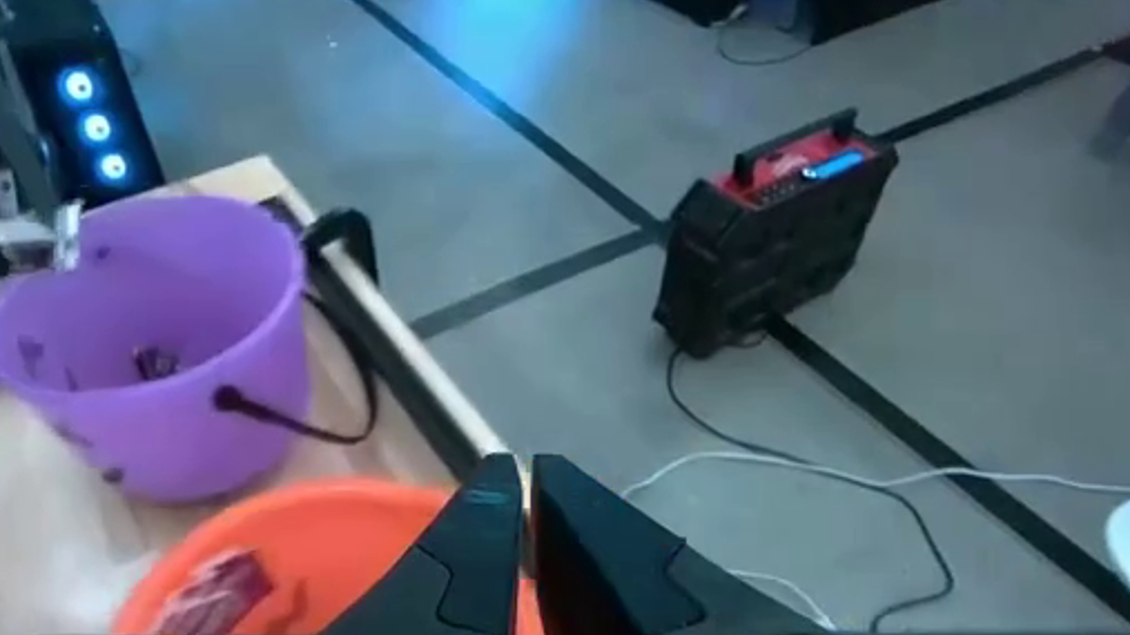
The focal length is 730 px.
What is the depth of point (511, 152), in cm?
230.3
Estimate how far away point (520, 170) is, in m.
2.232
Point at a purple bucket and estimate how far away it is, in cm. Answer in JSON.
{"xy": [183, 286], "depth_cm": 49.8}
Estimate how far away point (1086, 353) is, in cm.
166.7
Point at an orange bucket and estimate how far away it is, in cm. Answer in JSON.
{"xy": [326, 531], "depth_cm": 32.6}
